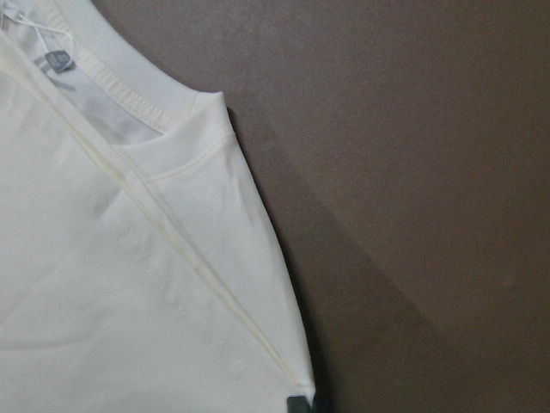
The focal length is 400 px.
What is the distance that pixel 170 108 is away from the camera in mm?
213

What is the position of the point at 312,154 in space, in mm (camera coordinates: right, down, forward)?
(18, -25, 198)

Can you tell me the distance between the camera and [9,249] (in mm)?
220

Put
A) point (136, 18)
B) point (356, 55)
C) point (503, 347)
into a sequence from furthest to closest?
point (136, 18)
point (356, 55)
point (503, 347)

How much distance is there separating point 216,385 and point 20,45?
0.722 feet

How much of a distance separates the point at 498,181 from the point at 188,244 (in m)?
0.151

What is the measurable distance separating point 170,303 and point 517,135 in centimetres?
18.5

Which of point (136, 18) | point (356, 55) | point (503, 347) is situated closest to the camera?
point (503, 347)

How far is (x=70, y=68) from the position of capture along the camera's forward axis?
8.84 inches

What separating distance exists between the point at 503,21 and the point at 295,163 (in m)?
0.120

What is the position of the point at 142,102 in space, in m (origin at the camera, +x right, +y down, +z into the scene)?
(-0.073, -0.056, 0.216)

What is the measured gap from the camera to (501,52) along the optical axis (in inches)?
7.37

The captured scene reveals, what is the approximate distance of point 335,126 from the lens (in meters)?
0.197

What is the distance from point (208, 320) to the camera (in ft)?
0.645

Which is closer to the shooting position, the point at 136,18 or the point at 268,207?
the point at 268,207

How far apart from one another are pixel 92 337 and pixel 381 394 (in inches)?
5.83

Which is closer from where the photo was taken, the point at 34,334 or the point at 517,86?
the point at 517,86

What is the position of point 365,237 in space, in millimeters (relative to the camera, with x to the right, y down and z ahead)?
(43, 16, 190)

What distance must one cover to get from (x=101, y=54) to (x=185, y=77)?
0.052m

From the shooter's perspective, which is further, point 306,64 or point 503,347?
point 306,64

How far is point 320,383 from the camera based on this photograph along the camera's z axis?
0.613ft

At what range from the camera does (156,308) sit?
0.203 m

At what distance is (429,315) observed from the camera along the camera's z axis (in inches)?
7.14
